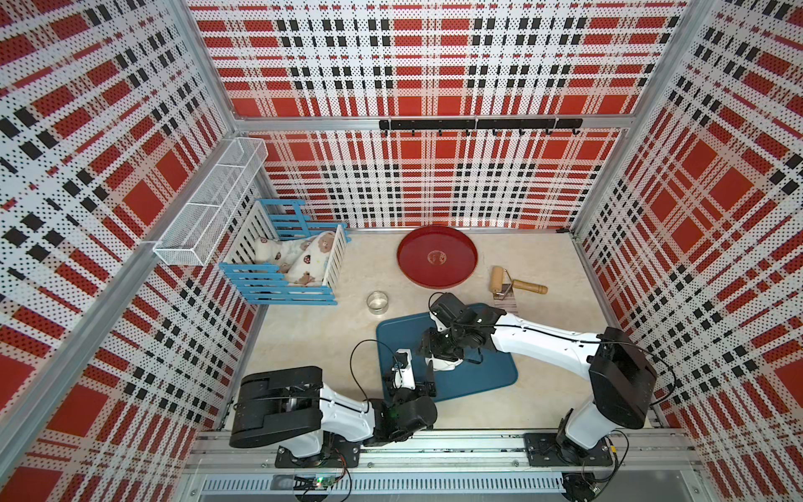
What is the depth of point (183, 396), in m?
0.73
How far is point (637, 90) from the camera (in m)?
0.87
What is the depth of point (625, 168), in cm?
99.8
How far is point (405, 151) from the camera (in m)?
1.02
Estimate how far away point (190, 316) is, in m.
0.76
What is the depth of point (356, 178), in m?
1.11
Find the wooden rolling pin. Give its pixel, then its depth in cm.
(501, 282), 105.1 cm
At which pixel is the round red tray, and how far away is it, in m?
(435, 257), 1.143 m
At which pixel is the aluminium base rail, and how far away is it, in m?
(438, 463), 0.743 m
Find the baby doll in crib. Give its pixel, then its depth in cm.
(303, 261), 105.7 cm
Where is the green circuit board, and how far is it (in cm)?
(321, 482), 70.2 cm
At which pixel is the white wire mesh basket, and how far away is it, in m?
(194, 234), 0.704 m
